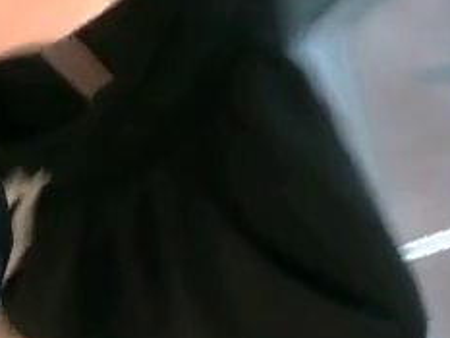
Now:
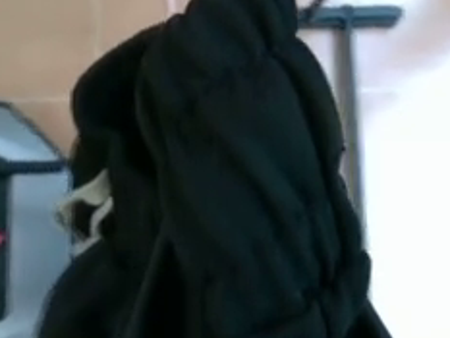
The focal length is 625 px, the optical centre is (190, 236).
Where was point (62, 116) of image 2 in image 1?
out of view
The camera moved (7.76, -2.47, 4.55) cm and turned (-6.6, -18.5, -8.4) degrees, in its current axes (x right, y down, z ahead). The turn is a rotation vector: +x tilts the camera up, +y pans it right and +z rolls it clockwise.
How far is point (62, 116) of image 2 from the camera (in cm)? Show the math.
Same point in image 1: out of view, so can't triangulate
Depth ≈ 121.7 cm
